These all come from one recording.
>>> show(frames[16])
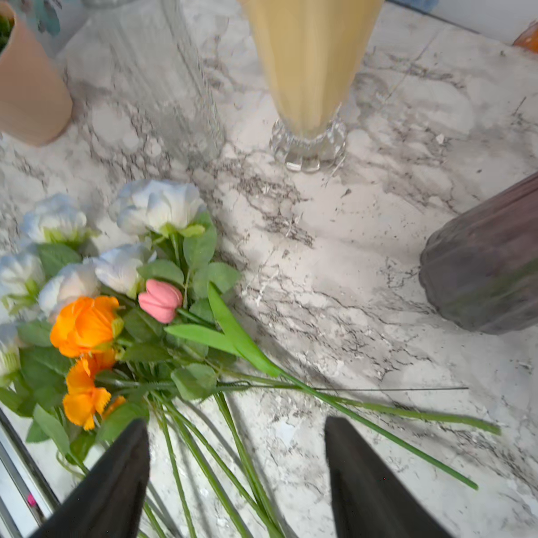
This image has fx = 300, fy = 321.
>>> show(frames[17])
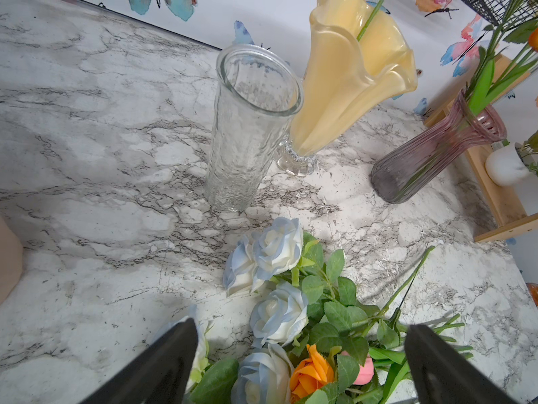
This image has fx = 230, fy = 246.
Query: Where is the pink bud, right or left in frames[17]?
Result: Right
